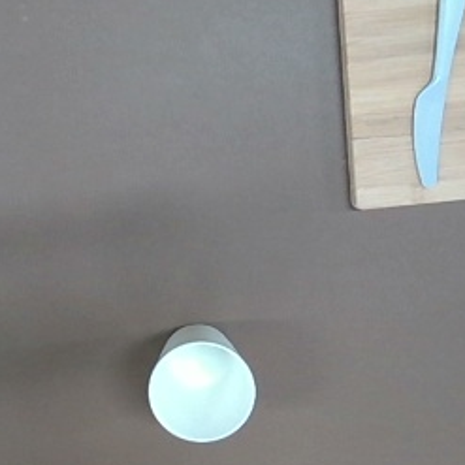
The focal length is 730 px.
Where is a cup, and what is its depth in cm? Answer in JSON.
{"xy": [200, 386], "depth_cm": 53.9}
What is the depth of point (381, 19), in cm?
54.6
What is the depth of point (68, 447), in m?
0.617
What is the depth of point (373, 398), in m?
0.613
